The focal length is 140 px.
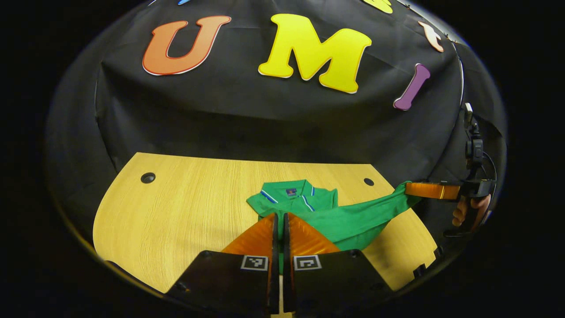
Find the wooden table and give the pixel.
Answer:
(176, 216)

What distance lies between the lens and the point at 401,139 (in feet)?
1.411

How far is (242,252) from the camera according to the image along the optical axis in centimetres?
7.2

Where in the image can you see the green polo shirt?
(348, 221)

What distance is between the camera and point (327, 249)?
0.247 ft

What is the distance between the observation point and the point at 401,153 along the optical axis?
0.453 meters
